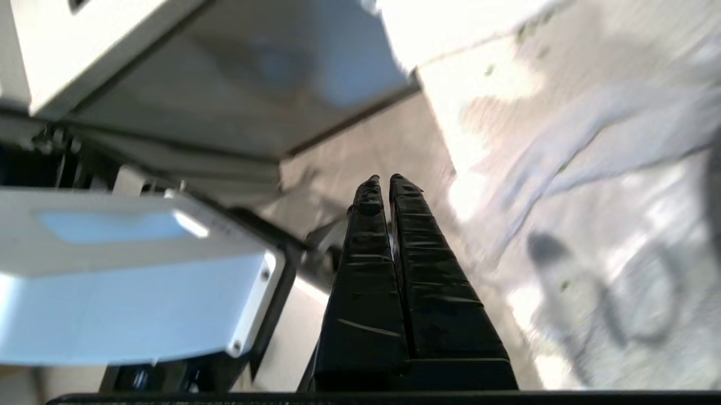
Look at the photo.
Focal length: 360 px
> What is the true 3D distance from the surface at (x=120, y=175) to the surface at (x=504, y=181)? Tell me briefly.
About 0.567 m.
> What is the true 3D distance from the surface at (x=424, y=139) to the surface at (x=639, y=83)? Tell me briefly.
About 0.888 m.
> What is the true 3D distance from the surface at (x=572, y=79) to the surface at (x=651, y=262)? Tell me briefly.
About 0.167 m.
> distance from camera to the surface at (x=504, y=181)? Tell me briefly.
Estimated at 0.331 m.
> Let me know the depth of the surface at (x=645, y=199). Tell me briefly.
Maybe 0.278 m.
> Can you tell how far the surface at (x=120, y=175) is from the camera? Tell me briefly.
Roughly 0.569 m.
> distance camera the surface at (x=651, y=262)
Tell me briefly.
Approximately 0.276 m.
